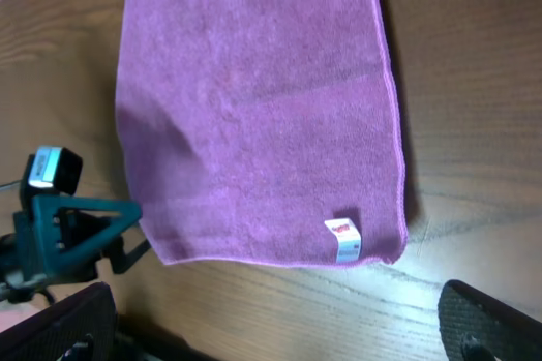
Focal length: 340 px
Are the gripper fingertips closer than 120 mm to the white tag located at column 342, row 228? Yes or no? no
